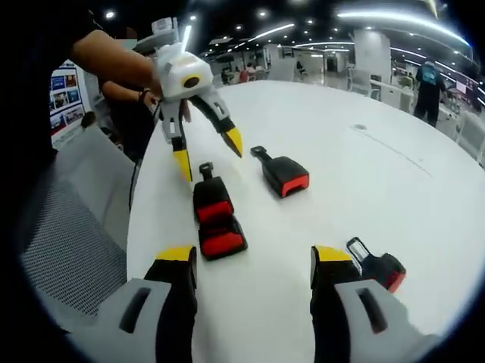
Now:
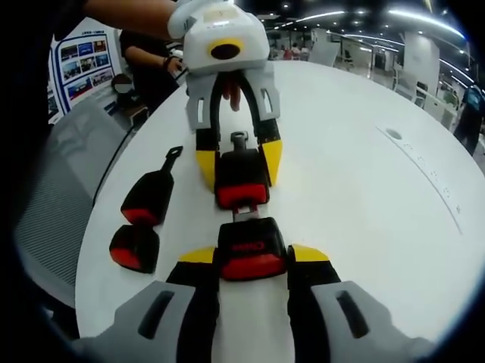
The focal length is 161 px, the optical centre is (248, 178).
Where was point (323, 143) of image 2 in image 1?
[313, 143]
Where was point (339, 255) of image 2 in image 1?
[351, 194]
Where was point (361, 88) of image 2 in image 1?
[322, 96]
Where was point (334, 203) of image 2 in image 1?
[335, 172]
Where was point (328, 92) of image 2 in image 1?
[299, 106]
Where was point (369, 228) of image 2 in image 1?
[360, 179]
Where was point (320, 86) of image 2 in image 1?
[290, 102]
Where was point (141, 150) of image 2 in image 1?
[160, 173]
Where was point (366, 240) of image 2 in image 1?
[361, 185]
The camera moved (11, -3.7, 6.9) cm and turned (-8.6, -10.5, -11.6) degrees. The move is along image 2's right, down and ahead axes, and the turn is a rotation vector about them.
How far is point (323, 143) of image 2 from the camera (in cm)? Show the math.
Match in image 1: (313, 143)
Lens distortion: too large to triangulate
Depth by eye ≈ 22.5 cm
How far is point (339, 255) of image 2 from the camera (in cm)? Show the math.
Match in image 1: (351, 194)
Lens distortion: too large to triangulate
Depth by eye ≈ 11.2 cm
